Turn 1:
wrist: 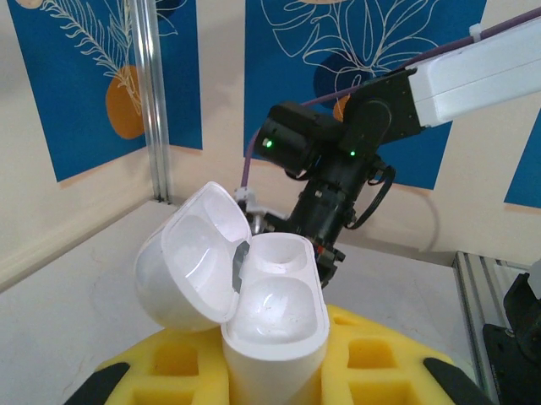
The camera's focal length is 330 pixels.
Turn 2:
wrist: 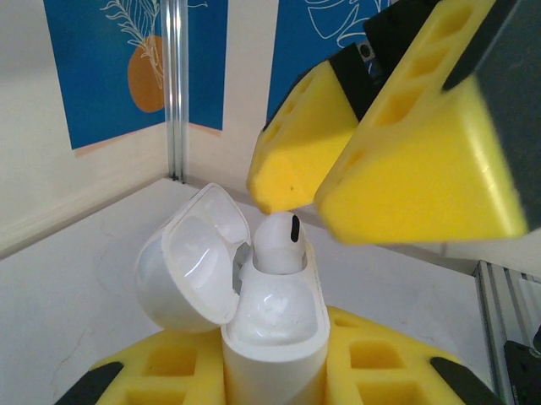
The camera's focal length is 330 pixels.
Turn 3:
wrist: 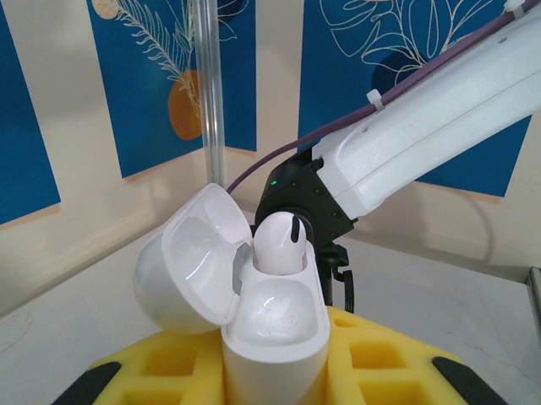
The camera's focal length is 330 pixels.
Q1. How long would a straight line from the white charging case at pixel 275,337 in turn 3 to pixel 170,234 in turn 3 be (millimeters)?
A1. approx 27mm

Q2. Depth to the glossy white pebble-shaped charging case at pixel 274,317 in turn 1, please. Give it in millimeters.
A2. About 68mm.

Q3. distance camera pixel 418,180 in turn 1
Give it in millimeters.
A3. I'd estimate 661mm.

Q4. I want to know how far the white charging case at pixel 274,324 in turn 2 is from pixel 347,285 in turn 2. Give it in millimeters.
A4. It's about 508mm.

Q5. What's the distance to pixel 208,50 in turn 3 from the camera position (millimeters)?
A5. Its depth is about 768mm.

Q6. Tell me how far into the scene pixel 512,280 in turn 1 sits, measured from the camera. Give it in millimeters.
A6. About 607mm.

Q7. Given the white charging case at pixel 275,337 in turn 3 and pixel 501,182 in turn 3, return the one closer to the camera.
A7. The white charging case at pixel 275,337 in turn 3 is in front.

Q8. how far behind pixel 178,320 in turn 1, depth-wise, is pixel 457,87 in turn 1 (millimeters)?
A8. Just about 221mm.

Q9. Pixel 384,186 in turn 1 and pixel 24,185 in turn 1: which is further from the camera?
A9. Probably pixel 24,185 in turn 1.

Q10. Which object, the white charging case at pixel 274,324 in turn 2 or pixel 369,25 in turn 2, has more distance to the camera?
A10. It's pixel 369,25 in turn 2.

